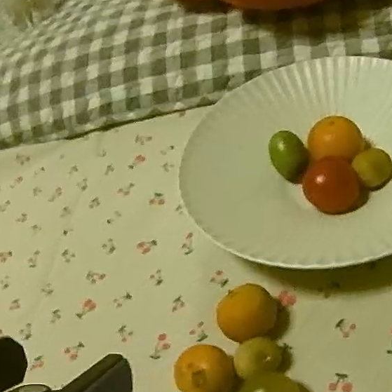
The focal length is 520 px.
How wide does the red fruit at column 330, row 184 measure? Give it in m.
Something like 0.036 m.
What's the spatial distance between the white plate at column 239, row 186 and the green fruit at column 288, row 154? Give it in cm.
~4.2 cm
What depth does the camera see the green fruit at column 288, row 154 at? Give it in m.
About 0.373 m.
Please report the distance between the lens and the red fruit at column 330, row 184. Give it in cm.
Around 34.5 cm.
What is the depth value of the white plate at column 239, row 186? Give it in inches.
The camera is 14.8 in from the white plate at column 239, row 186.
